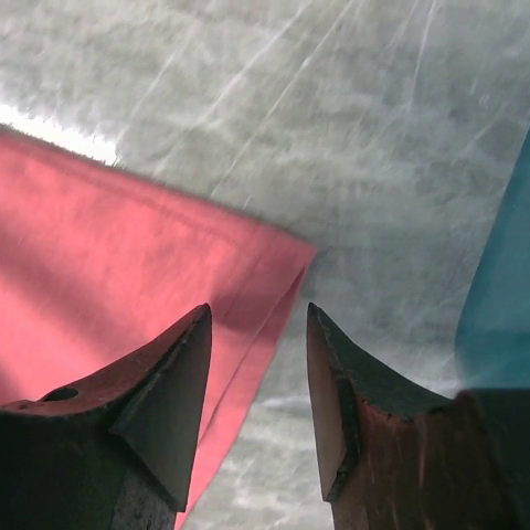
Q1. From fingertips to the pink cloth at 54,221, what's the distance? Tell me briefly.
A1. approx 7.4 cm

